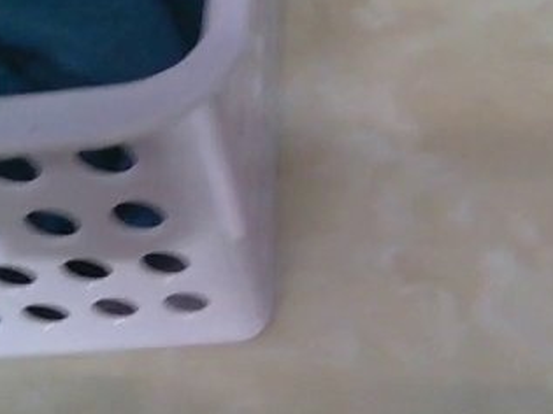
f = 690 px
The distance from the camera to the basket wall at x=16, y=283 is 5.4 inches.
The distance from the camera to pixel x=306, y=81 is 8.5 inches.
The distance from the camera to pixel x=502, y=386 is 5.6 inches.
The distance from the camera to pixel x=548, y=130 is 7.4 inches.
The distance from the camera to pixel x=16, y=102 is 3.8 inches.
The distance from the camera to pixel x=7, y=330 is 6.0 inches.
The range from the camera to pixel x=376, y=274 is 6.5 inches.
